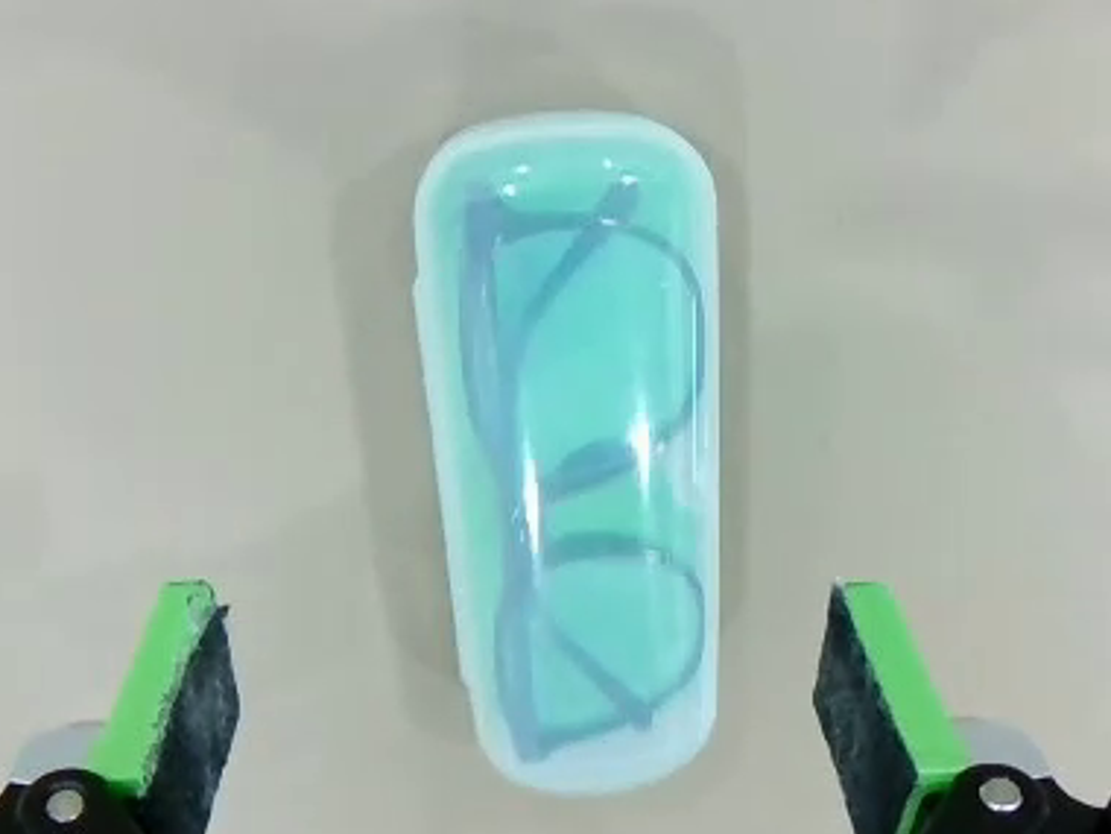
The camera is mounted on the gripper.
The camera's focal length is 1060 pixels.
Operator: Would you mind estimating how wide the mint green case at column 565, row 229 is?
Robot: Around 6.0 centimeters.
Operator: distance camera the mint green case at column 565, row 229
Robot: Around 20.4 centimeters.
